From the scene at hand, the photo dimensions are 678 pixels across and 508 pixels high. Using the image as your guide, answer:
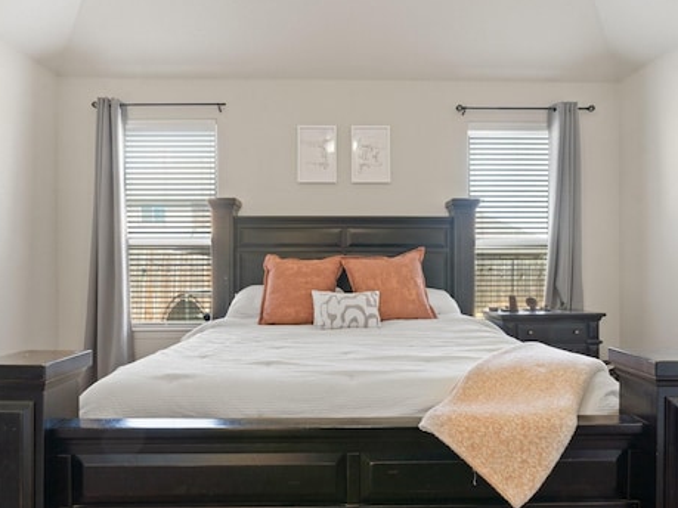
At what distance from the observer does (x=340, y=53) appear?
3.80 metres

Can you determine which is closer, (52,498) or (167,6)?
(52,498)

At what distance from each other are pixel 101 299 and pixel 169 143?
1.27 m

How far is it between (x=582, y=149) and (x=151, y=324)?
141 inches

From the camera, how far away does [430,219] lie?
3.74m

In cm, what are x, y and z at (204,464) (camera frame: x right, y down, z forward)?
(-34, 53, 128)

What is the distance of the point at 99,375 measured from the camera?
3.62m

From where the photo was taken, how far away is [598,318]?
338cm

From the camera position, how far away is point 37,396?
124 cm

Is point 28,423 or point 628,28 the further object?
point 628,28

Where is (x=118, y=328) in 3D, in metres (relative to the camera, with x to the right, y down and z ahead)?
(-1.58, 0.54, 3.71)

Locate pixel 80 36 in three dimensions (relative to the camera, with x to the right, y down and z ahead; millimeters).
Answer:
(-1806, -1519, 3693)

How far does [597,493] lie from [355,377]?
2.30ft

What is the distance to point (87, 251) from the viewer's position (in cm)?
393

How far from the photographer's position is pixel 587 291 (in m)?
3.95

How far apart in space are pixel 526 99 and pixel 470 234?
1176 mm

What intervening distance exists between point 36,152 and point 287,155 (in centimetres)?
177

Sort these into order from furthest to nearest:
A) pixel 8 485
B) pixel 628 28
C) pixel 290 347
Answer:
pixel 628 28 > pixel 290 347 > pixel 8 485

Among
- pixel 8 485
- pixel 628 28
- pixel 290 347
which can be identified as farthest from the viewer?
pixel 628 28

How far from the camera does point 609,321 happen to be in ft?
13.0

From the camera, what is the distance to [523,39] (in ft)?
12.1

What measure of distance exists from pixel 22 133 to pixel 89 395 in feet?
9.24

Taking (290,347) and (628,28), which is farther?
(628,28)
